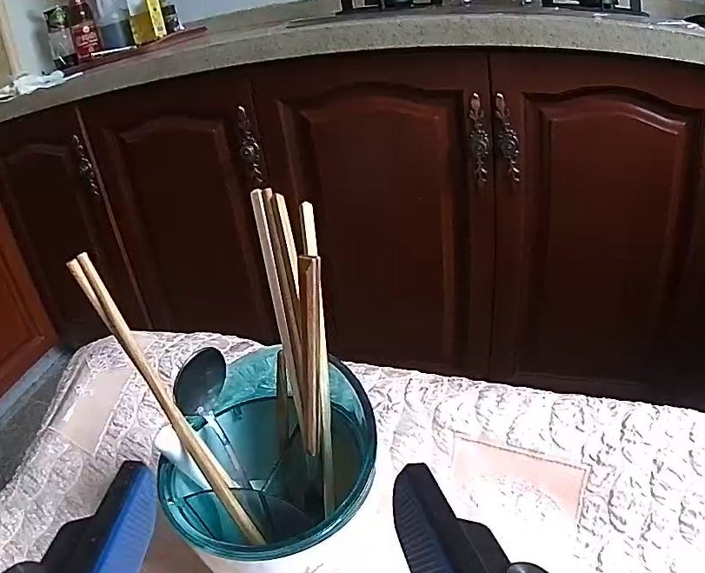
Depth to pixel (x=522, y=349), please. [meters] ~1.000 meters
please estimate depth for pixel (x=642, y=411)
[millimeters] ~345 millimeters
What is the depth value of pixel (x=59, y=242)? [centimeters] ~119.0 centimeters
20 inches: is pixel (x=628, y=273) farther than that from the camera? yes
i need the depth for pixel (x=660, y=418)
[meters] ~0.336 meters
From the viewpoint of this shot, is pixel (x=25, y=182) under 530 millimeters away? no
